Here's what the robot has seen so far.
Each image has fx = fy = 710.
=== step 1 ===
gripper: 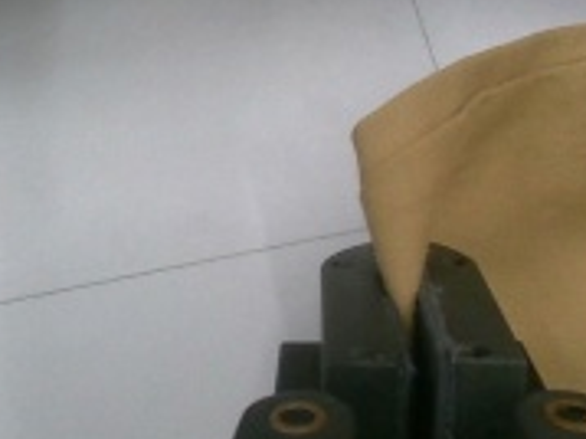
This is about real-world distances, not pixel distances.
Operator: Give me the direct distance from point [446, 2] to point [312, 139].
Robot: 50 mm
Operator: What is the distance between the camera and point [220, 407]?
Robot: 128 mm
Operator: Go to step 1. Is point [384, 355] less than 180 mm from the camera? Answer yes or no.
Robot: yes
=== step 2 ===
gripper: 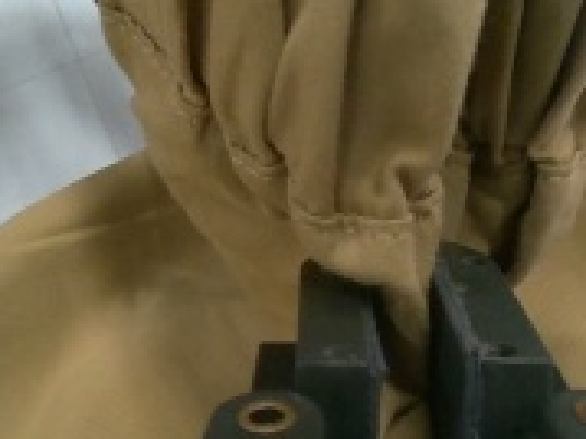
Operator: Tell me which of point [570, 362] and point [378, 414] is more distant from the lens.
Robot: point [570, 362]
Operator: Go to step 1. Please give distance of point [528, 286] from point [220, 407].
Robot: 58 mm
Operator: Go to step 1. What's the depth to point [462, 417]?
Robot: 75 mm
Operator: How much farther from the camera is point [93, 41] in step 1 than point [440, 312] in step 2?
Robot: 90 mm
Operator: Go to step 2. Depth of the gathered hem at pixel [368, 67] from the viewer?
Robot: 81 mm
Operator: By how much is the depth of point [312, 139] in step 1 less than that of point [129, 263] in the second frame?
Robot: 40 mm
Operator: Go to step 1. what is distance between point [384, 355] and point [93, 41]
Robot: 128 mm
